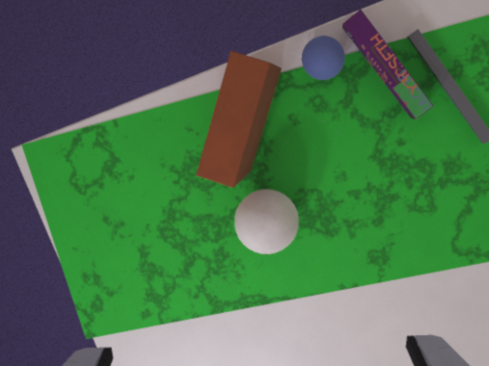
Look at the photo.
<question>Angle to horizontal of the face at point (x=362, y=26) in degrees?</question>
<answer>0 degrees</answer>
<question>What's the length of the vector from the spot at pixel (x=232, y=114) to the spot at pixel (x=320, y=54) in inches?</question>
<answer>4.1 in</answer>
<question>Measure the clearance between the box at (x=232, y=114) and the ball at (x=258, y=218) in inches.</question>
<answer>0.7 in</answer>
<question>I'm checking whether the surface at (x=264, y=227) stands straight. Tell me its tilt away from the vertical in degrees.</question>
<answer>83 degrees</answer>
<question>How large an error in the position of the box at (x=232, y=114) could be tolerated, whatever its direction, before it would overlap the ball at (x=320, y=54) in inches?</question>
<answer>0.9 in</answer>
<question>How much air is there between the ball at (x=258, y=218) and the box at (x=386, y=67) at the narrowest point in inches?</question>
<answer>5.8 in</answer>
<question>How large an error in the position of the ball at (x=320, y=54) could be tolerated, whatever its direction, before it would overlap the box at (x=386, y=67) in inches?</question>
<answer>0.5 in</answer>
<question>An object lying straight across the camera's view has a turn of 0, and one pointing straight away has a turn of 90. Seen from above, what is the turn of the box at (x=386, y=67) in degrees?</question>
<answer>51 degrees</answer>
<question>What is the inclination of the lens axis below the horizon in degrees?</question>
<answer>74 degrees</answer>
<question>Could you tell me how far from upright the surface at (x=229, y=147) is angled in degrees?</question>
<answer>90 degrees</answer>
